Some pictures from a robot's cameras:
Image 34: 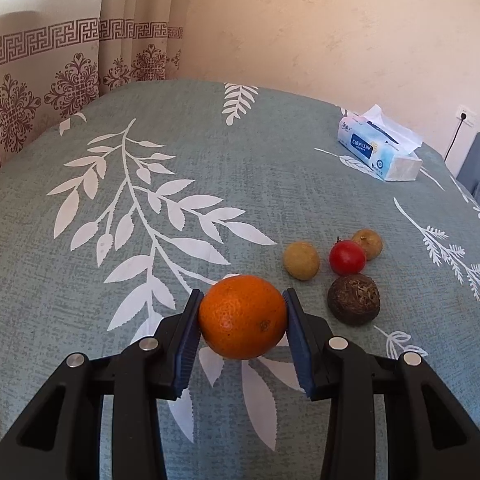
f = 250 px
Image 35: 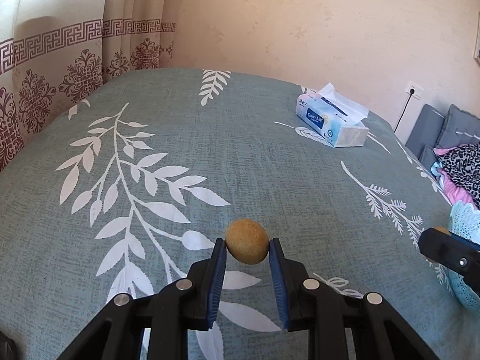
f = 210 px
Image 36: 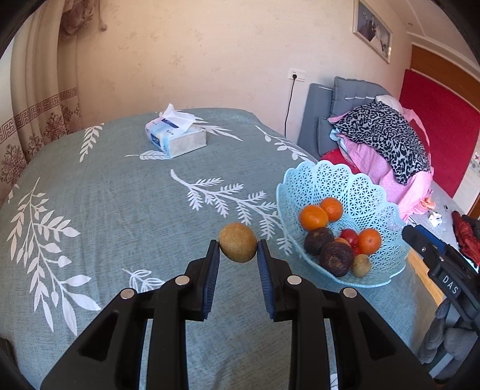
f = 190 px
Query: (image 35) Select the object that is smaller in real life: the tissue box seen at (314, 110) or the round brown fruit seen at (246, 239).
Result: round brown fruit
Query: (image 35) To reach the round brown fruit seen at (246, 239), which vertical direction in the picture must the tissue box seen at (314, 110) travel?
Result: down
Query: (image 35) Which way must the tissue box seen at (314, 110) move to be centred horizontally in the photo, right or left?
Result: left
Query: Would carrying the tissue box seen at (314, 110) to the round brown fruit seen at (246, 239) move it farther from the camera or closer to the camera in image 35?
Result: closer
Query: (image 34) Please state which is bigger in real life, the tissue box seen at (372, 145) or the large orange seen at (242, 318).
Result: tissue box
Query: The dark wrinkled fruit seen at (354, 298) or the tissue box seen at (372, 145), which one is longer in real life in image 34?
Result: tissue box
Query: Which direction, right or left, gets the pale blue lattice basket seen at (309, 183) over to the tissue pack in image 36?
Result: left
